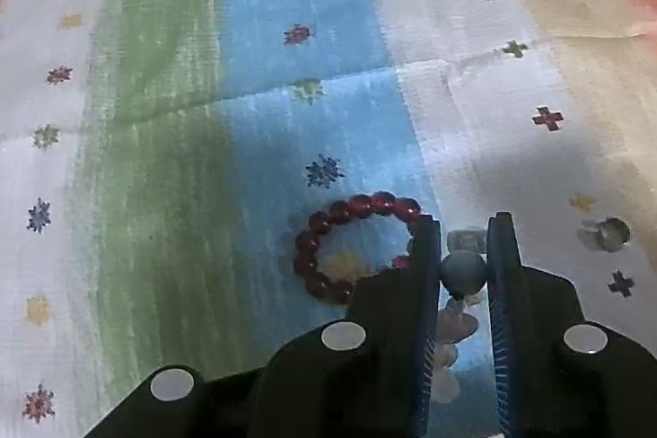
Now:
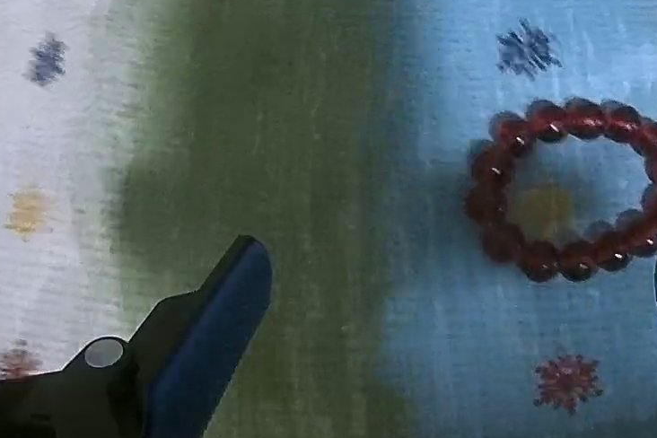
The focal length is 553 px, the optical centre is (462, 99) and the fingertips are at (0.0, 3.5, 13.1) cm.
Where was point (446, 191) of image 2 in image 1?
[283, 262]
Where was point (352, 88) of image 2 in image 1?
[222, 213]
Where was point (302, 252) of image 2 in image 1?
[204, 309]
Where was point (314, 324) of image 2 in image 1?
[216, 347]
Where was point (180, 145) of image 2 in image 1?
[127, 258]
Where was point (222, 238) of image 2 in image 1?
[158, 309]
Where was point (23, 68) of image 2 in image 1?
[23, 222]
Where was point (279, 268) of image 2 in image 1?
[192, 321]
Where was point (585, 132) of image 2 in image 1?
[361, 214]
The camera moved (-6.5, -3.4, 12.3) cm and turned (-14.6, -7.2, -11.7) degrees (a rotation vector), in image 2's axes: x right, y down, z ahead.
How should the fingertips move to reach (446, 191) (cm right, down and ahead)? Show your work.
Same point in image 1: (283, 262)
Lens distortion: too large to triangulate
Estimated depth ≈ 17.9 cm
Right of the camera = (x − centre x) × depth ÷ focal length = (446 − 462) × 17.9 ÷ 553 = -0.5 cm
Down from the camera = (y − centre y) × depth ÷ focal length = (191 − 99) × 17.9 ÷ 553 = 3.0 cm
From the fingertips = (right, down, depth) − fingertips = (-0.5, 3.0, 17.9) − (0.0, 3.5, 13.1) = (-0.5, -0.5, 4.8) cm
Between the fingers? no
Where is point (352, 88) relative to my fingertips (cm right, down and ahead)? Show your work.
Same point in image 1: (222, 213)
Lens distortion: too large to triangulate
Estimated depth ≈ 18.8 cm
Right of the camera = (x − centre x) × depth ÷ focal length = (352 − 462) × 18.8 ÷ 553 = -3.7 cm
Down from the camera = (y − centre y) × depth ÷ focal length = (88 − 99) × 18.8 ÷ 553 = -0.4 cm
From the fingertips = (right, down, depth) − fingertips = (-3.7, -0.4, 18.8) − (0.0, 3.5, 13.1) = (-3.7, -3.9, 5.7) cm
Between the fingers? no
